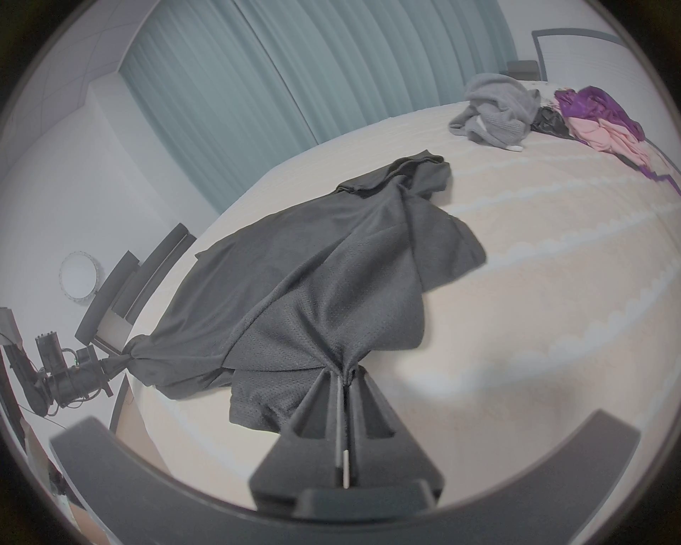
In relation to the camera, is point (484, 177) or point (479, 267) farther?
point (484, 177)

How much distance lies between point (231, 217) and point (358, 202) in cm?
58.3

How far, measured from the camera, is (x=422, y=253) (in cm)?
12.6

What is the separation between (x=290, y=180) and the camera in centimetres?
54.6

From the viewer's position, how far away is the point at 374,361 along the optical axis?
0.103 m

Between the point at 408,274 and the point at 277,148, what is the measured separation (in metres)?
1.767

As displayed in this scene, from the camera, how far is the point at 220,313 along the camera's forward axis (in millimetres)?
194

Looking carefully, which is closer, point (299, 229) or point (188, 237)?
point (299, 229)

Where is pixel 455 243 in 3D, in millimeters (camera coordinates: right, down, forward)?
(85, -21, 120)

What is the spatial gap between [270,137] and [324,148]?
919 millimetres

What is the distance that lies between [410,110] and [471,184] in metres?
1.365

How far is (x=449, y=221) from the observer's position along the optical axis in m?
0.130

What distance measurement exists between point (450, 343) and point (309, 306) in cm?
8.9

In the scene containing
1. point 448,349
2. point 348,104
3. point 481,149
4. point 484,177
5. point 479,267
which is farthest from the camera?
point 348,104

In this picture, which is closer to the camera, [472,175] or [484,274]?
[484,274]

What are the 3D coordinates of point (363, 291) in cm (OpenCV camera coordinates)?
(1.5, 1.2, 11.9)

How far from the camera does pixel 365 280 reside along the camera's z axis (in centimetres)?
12.0

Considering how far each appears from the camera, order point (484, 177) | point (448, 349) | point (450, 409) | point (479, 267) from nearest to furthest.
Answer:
point (450, 409) → point (448, 349) → point (479, 267) → point (484, 177)

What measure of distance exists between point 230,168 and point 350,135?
4.896ft

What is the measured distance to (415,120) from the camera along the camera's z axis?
21.57 inches

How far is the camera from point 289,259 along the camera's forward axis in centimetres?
20.5

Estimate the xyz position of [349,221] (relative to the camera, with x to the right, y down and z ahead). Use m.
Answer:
(0.011, -0.058, 0.203)

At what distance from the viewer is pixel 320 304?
11.6cm
